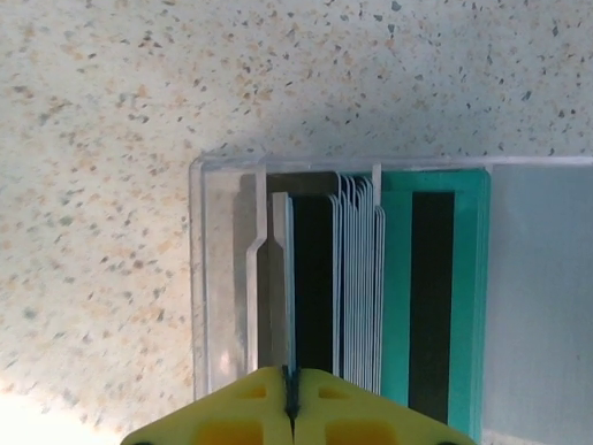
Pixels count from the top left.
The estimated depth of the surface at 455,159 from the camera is 8 in.
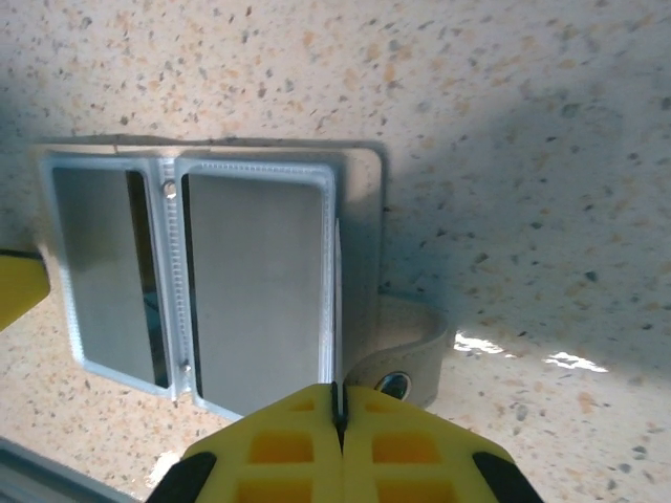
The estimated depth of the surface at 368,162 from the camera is 5 in.
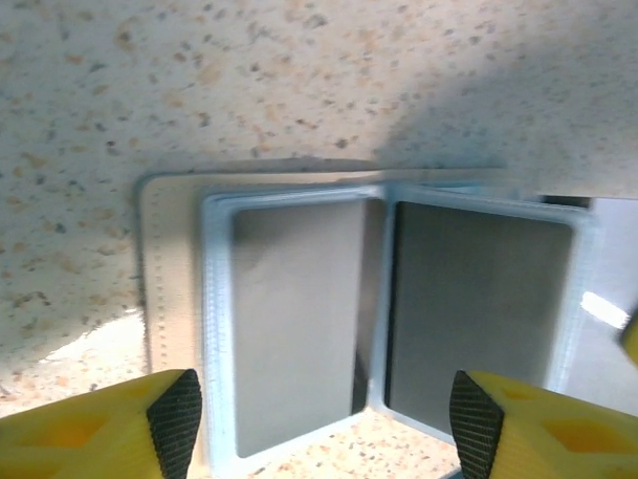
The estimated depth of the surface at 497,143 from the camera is 7 in.
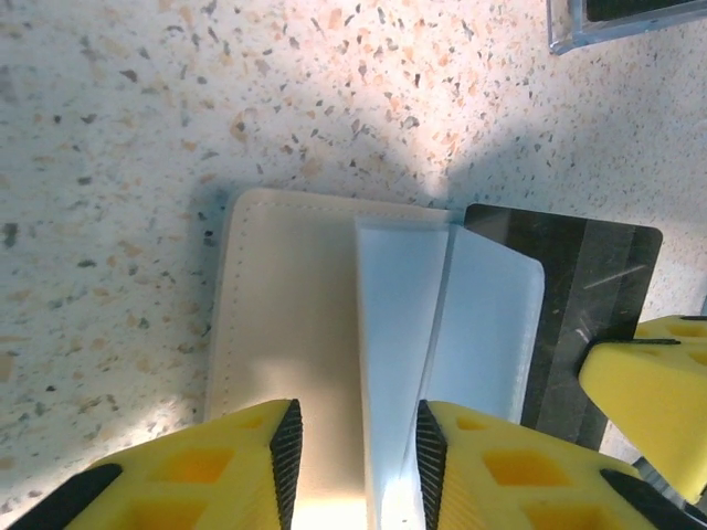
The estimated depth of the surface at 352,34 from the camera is 4 in.
